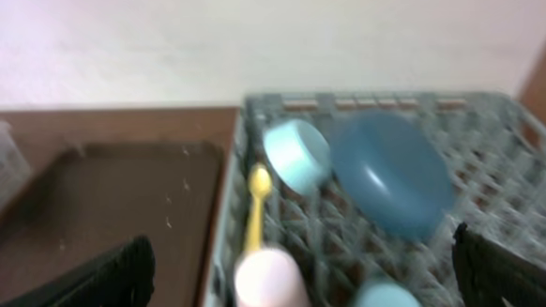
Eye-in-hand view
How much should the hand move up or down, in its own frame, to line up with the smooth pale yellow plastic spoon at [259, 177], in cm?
Shift 17.0 cm down.

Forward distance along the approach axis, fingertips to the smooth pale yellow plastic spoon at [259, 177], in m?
Approx. 0.343 m.

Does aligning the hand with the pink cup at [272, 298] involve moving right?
No.

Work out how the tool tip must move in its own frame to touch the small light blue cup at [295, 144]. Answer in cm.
It's 0.5 cm left, 9.9 cm down and 31.2 cm forward.

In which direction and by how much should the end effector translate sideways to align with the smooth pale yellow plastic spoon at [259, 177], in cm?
Best guess: 6.2 cm left.

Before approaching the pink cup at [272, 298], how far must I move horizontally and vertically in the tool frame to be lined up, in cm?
The alignment correction needed for the pink cup at [272, 298] in the gripper's frame is 2.1 cm left and 14.6 cm down.

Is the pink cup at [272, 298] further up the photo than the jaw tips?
No.

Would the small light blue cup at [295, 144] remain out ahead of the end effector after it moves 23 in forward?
No.

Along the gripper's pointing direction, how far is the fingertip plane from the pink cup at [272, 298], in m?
Looks like 0.105 m.

